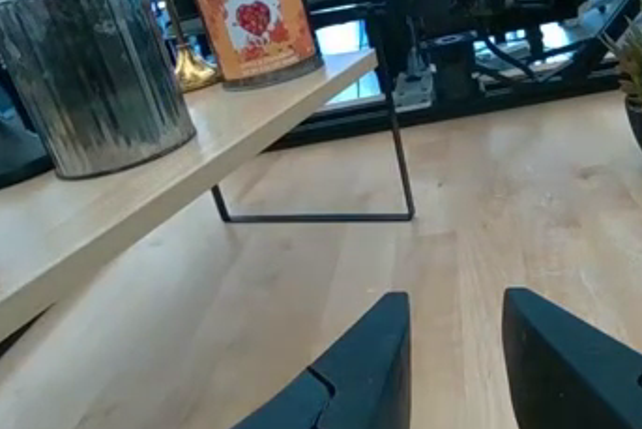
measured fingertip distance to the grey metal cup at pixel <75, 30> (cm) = 24.4
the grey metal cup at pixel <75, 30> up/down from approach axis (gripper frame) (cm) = up 3.7
